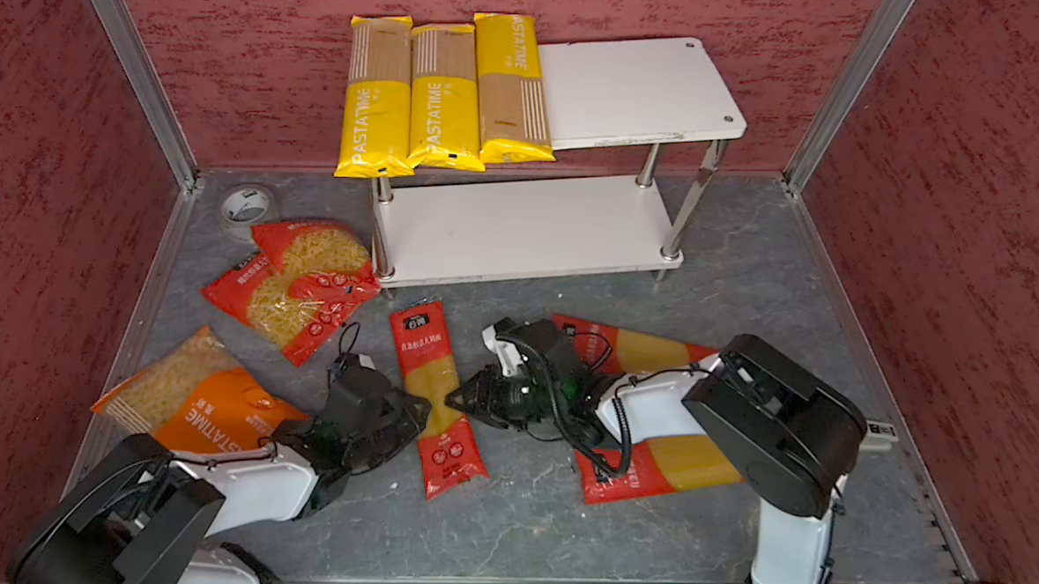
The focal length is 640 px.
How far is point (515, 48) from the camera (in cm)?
87.5
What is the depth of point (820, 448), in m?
0.502
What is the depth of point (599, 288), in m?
1.070
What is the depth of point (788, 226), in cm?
117.1
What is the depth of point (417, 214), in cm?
110.2
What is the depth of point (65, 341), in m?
0.898
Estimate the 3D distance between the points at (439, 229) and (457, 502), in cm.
42.4
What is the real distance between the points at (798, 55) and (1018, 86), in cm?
33.5
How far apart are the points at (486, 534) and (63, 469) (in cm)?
60.8
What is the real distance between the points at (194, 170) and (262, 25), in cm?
38.0
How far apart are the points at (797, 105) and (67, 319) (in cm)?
124.0
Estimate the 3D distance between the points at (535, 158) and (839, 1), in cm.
62.0
